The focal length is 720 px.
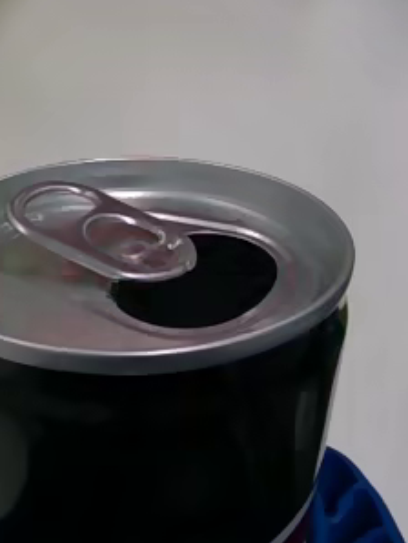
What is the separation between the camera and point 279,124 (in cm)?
47.2

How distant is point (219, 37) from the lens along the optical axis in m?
0.50

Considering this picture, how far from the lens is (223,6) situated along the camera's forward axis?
514mm

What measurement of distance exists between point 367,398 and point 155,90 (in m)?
0.23

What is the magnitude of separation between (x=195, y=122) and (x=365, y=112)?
127 millimetres

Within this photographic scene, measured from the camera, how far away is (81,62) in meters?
0.45

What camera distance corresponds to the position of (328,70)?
512 millimetres

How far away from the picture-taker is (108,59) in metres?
0.46

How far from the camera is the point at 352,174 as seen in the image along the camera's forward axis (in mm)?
468

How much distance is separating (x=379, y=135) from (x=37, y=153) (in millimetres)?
234

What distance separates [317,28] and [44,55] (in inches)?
8.29

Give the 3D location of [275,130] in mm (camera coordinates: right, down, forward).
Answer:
(47, -93, 469)

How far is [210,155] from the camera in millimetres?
443

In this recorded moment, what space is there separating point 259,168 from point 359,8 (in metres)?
0.20

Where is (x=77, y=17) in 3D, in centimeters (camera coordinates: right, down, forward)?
(-8.6, -17.3, 46.9)

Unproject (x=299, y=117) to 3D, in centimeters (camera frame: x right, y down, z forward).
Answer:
(6.4, -10.4, 48.0)

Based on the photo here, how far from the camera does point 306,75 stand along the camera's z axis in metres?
0.50

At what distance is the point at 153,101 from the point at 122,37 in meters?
0.06
